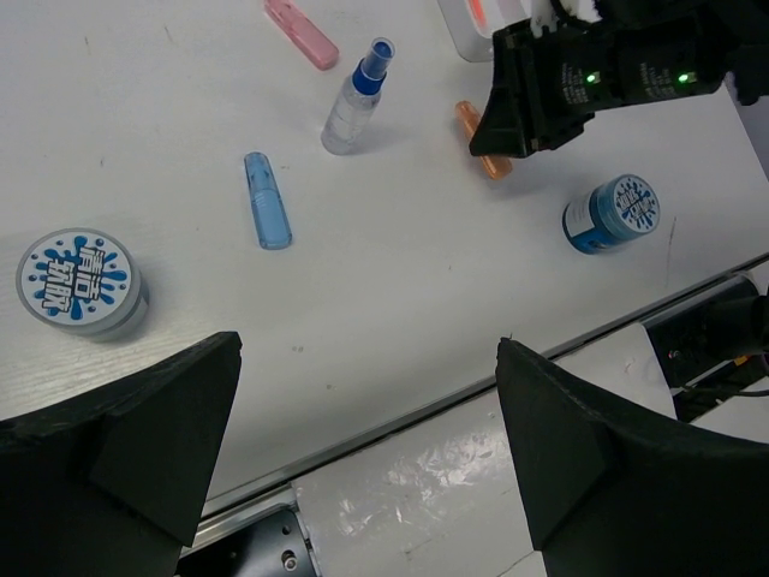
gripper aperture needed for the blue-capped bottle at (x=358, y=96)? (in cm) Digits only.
2.8
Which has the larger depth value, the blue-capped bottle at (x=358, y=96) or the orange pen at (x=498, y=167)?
orange pen
